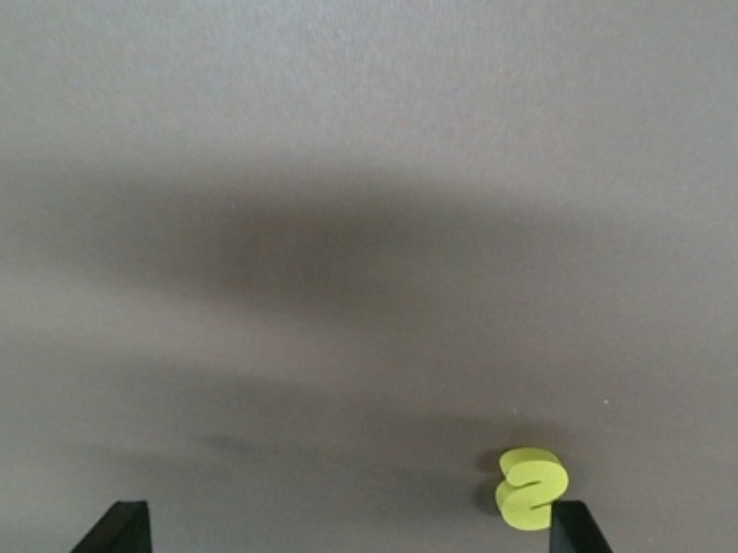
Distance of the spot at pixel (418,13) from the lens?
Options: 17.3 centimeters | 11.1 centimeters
17.3 centimeters
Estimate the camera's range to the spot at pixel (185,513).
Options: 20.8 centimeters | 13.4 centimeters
20.8 centimeters
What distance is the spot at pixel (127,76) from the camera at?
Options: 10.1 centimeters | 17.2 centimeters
17.2 centimeters
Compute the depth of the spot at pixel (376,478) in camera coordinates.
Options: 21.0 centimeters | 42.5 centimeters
21.0 centimeters
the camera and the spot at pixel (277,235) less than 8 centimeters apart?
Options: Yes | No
No
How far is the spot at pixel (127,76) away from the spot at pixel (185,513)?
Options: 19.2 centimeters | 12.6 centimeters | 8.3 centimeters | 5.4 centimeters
12.6 centimeters
